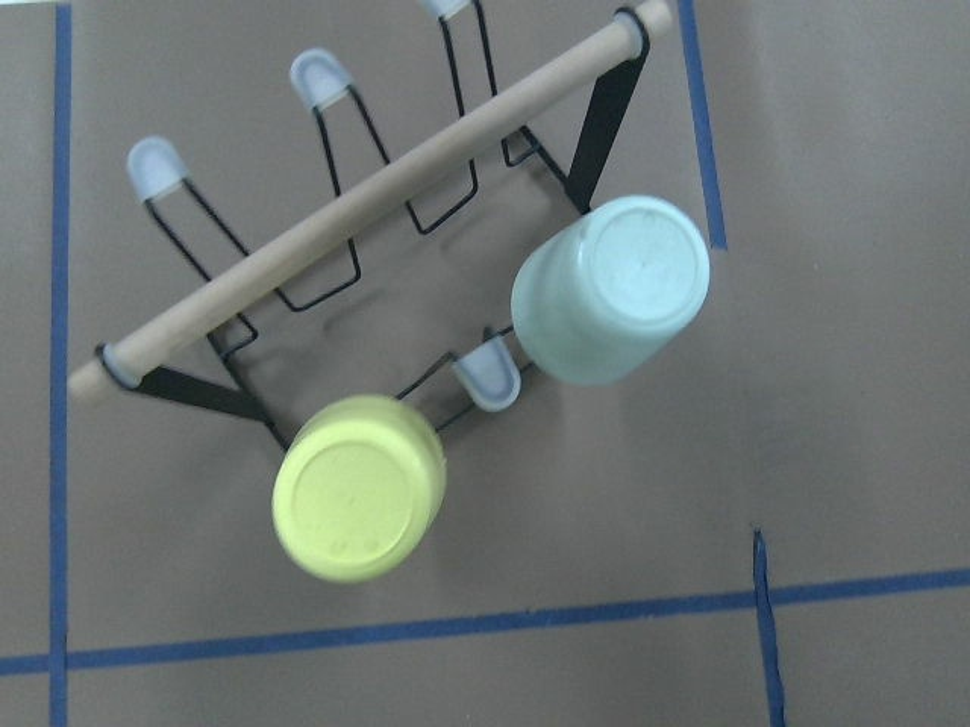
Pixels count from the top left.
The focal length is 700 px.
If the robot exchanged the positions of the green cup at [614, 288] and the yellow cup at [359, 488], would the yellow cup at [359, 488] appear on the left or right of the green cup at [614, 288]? Right
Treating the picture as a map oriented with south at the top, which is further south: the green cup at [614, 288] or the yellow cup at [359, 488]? The green cup
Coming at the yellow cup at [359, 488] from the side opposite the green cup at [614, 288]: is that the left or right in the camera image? Left
